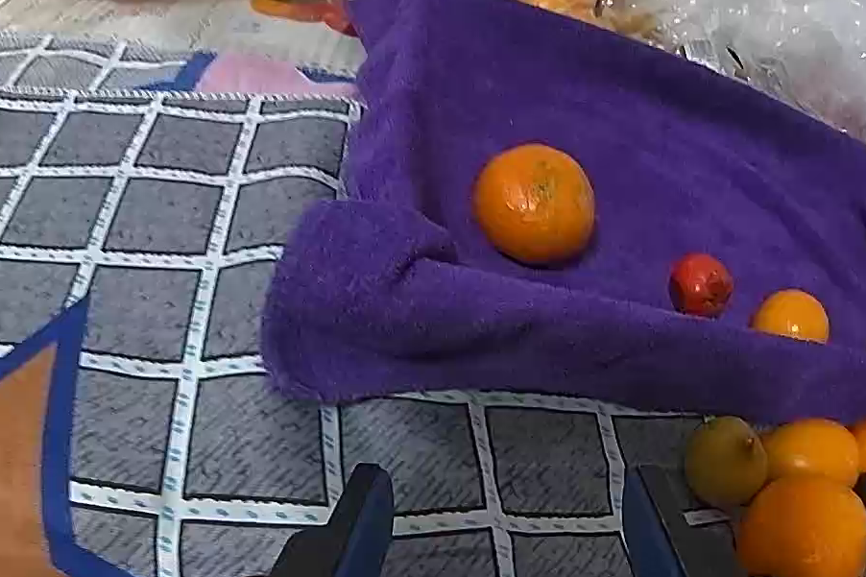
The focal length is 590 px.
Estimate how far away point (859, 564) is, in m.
0.141
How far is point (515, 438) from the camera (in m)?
0.165
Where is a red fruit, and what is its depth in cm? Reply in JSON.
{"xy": [701, 283], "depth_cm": 20.5}
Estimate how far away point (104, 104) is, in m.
0.186
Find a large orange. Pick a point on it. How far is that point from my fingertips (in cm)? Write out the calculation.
Where the fingertips would meet: at (507, 483), depth ≈ 13.1 cm
Large orange: at (536, 205), depth ≈ 18.6 cm
Ahead = object depth - fingertip depth = 18.6 - 13.1 = 5.5 cm
Right of the fingertips ≈ 0.9 cm
Down from the fingertips ≈ -7.4 cm
Distance = √(ahead² + right² + down²) = √(5.5² + 0.9² + (-7.4)²) = 9.3 cm
